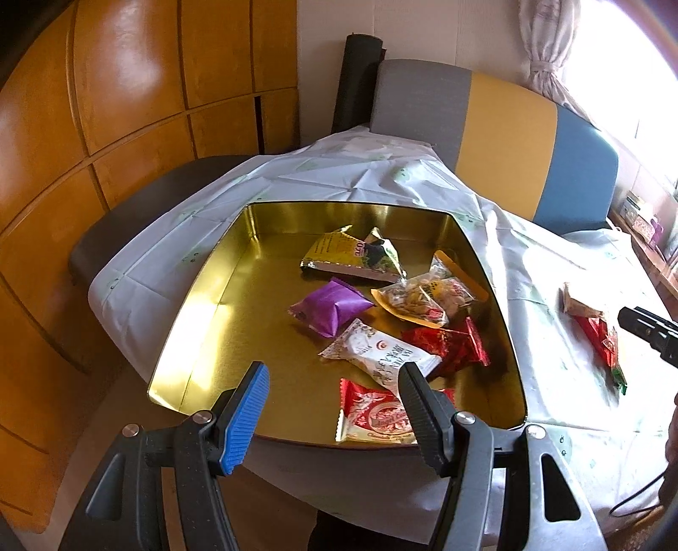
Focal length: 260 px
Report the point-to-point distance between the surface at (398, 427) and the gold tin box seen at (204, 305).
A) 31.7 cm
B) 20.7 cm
B
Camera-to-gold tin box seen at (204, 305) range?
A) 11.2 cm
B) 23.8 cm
B
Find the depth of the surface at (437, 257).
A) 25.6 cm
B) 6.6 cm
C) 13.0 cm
A
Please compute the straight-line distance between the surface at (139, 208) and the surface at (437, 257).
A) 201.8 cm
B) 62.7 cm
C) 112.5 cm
B
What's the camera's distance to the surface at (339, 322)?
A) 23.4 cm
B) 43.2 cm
A
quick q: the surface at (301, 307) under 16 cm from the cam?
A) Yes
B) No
B
